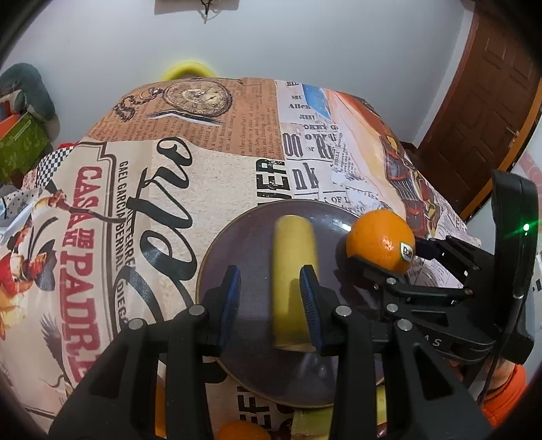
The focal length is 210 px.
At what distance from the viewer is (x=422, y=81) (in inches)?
44.74

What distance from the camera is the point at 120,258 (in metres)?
0.154

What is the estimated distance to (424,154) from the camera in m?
1.626

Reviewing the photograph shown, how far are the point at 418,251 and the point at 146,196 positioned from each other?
0.921ft

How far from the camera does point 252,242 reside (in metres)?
0.183

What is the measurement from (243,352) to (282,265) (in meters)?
0.073

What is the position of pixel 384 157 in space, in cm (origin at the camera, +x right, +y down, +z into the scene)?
(20.4, -11.0, 32.7)

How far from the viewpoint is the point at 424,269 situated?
203 mm

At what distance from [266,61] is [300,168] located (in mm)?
1007

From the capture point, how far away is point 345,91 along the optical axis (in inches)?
45.99

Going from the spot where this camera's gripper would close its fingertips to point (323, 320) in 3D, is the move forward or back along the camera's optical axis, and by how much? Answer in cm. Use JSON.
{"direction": "back", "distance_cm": 5.8}

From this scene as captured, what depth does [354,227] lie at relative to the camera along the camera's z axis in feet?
0.552

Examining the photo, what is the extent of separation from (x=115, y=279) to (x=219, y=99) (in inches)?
13.32

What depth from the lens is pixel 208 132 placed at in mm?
282

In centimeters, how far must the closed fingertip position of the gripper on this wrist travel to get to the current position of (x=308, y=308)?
4.2

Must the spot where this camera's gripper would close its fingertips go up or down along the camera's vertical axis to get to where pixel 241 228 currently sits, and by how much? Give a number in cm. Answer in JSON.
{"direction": "up", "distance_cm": 2.5}

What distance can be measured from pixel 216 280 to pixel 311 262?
75mm

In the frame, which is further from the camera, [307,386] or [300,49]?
[300,49]

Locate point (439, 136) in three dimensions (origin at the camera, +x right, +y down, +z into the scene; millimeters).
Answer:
(1607, -785, 1395)

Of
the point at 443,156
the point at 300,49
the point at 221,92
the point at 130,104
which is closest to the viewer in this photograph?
the point at 130,104

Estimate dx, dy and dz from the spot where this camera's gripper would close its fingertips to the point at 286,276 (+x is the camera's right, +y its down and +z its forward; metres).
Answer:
(0.011, 0.007, 0.017)

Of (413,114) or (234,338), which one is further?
(413,114)

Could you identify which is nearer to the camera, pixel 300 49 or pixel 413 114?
pixel 300 49

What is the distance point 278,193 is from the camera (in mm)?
249

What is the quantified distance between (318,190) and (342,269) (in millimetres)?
113

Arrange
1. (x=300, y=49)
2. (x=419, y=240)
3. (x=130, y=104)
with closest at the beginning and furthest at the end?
(x=419, y=240) < (x=130, y=104) < (x=300, y=49)

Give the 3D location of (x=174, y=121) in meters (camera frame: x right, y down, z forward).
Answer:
(-0.144, -0.142, 0.260)
